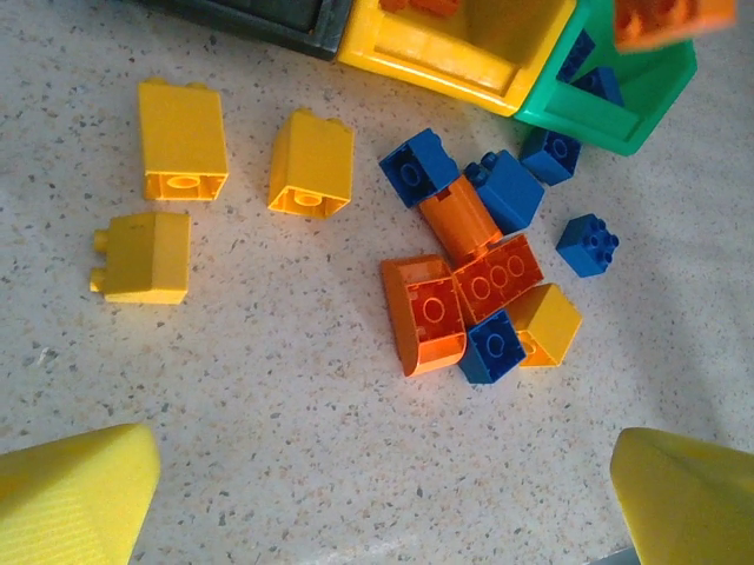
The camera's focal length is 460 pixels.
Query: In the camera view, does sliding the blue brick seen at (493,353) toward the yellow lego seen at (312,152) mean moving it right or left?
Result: Left
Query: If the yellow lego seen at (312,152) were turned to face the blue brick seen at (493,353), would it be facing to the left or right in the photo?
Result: Right
